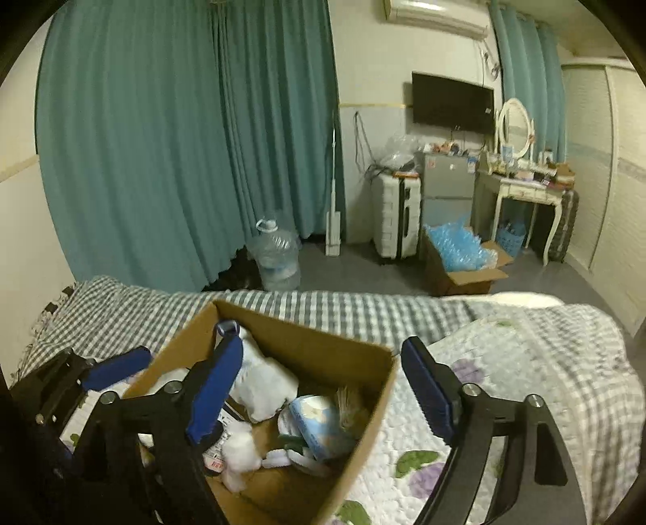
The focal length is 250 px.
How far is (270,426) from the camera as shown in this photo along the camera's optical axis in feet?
0.776

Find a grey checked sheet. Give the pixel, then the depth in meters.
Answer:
(363, 315), 0.377 meters

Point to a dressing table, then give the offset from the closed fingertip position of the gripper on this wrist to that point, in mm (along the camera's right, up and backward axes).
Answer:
(521,190), offset (1452, 621, -1177)

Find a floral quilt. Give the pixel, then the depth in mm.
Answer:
(505,384), 219 mm

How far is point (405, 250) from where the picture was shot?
1.698m

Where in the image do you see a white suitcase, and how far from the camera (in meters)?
(396, 218), 1.579 meters

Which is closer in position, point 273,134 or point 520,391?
point 520,391

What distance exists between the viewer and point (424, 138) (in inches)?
63.25

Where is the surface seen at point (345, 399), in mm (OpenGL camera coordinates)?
(24, -135, -235)

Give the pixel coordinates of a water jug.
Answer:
[279,255]

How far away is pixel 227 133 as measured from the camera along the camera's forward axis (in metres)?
1.676

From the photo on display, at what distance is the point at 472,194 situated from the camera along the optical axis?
145.3cm

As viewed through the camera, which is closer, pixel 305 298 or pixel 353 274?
pixel 305 298

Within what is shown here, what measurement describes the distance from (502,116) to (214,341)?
2.339m

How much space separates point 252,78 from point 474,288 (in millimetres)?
2193

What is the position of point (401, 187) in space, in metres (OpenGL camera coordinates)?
(0.503, 0.523, -1.460)

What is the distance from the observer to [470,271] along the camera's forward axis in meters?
1.239

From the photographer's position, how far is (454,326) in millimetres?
333

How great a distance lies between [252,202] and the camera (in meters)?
2.035

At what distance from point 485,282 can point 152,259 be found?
180.3 cm

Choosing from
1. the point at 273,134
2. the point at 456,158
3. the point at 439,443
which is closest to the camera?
the point at 439,443

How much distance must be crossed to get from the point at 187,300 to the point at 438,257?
1302 mm
